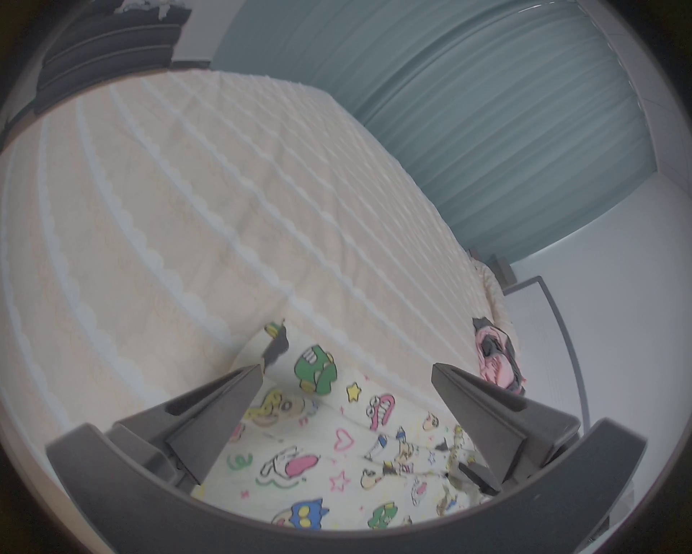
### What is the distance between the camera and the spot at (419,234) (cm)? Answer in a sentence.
Its depth is about 59.4 cm.

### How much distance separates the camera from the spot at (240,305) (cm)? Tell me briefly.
Somewhere near 16.3 cm.

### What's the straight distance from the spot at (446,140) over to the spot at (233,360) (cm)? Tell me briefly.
About 151.1 cm apart.

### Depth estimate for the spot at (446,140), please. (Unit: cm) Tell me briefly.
Estimated at 98.4 cm.

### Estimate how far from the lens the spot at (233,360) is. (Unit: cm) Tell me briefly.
13.8 cm.

